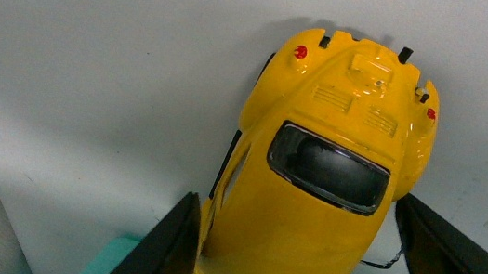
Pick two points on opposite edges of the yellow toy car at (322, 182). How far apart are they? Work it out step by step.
Real size ≈ 3.9 cm
Opposite edges: (238, 140), (386, 214)
Size in the image = √((386 - 238)² + (214 - 140)²) = 165 px
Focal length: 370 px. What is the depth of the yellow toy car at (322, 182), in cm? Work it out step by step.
Distance from the camera = focal length · real size / size in the image = 370 · 3.9 / 165 = 8.7 cm
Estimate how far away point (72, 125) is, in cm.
15.4
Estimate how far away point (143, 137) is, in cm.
14.4
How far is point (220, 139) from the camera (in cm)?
13.2
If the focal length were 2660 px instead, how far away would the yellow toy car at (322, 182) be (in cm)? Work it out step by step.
Distance from the camera = focal length · real size / size in the image = 2660 · 3.9 / 165 = 62.9 cm
